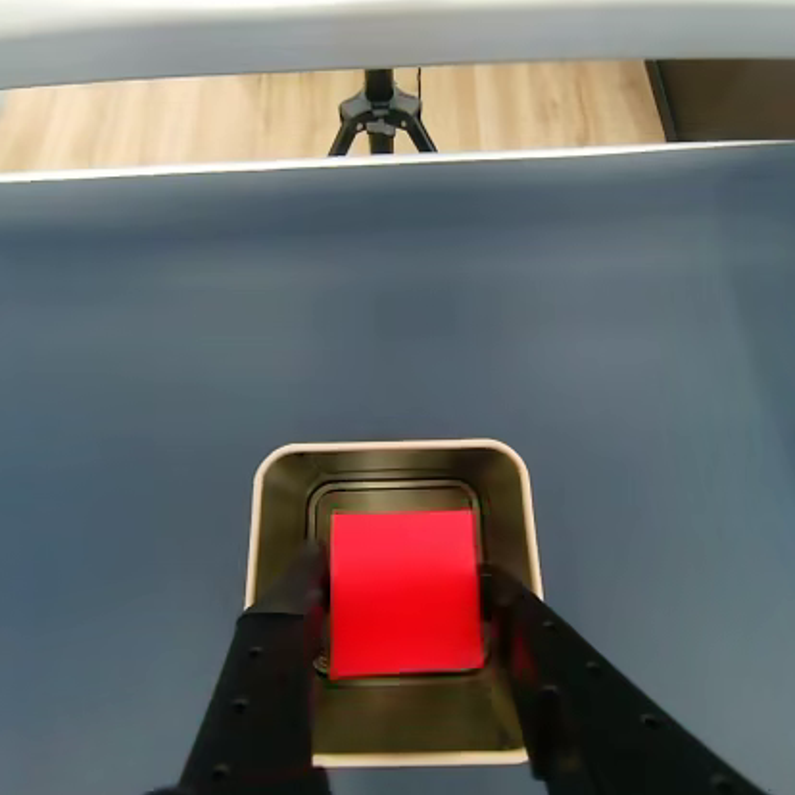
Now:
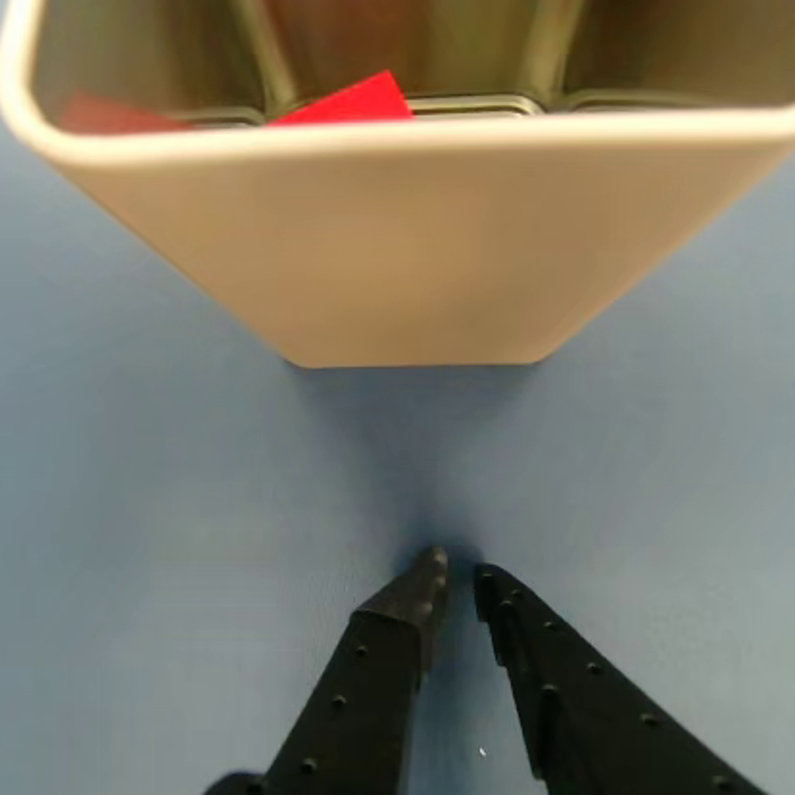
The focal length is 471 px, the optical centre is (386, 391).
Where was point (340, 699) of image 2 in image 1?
on the gripper
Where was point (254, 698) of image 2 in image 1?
out of view
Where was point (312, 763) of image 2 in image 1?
on the gripper
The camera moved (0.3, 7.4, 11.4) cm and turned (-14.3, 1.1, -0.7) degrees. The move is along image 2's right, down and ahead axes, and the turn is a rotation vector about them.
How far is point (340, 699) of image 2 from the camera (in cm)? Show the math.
In image 1: it moves with the camera, so can't triangulate
Depth by eye ≈ 7.7 cm
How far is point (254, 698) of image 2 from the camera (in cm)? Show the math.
In image 1: out of view, so can't triangulate
Depth by eye ≈ 13.1 cm
